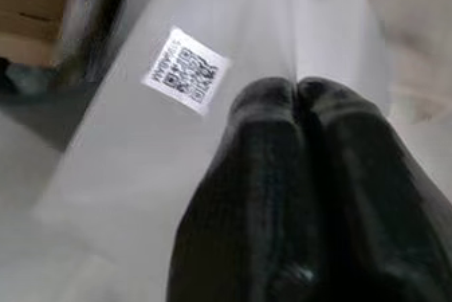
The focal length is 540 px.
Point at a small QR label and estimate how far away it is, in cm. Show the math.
Pixel: (188, 70)
Edge pixels: (159, 55), (217, 86)
Apparent size = √((217 − 159)² + (86 − 55)²) = 66 px
Physical size ≈ 1.6 cm
Distance from the camera = focal length × physical size / apparent size = 540 × 1.6 / 66 = 13.1 cm
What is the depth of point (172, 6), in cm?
12.9
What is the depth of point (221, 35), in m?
0.129
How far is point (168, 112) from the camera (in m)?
0.125
